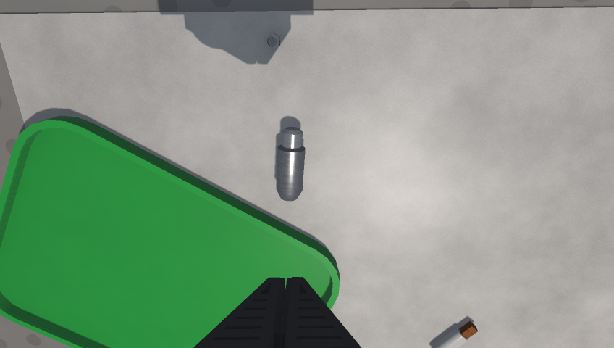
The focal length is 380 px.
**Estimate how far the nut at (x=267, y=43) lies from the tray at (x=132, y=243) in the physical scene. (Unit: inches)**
roughly 7.8 in

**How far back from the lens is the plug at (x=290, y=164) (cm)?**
26.1 cm.

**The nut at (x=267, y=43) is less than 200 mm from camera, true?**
no

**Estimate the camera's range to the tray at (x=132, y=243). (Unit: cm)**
Its depth is about 31.2 cm.

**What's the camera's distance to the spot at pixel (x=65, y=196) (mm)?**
It's 298 mm away.

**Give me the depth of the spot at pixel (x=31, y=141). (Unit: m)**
Around 0.279 m.

